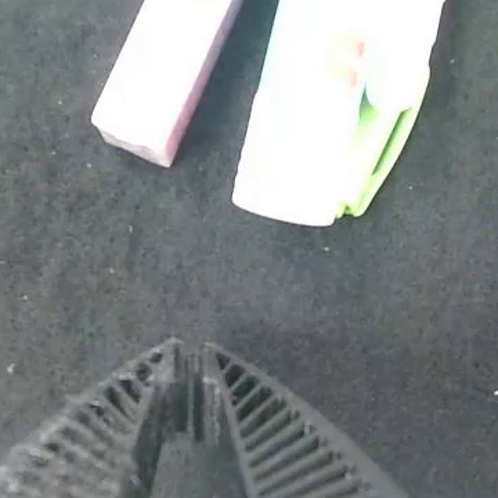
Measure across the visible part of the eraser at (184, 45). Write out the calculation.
Physical span ≈ 2.0 cm
Edge pixels: (134, 23), (216, 59)
Span in the image = √((216 − 134)² + (59 − 23)²) = 90 px
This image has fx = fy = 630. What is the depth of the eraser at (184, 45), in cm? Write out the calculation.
Depth = focal length × physical span / span in the image = 630 × 2.0 / 90 = 14.0 cm
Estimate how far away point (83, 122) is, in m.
0.151
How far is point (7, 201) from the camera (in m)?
0.150
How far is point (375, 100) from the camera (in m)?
0.132
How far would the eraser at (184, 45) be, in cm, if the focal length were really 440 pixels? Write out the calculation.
Depth = focal length × physical span / span in the image = 440 × 2.0 / 90 = 9.8 cm
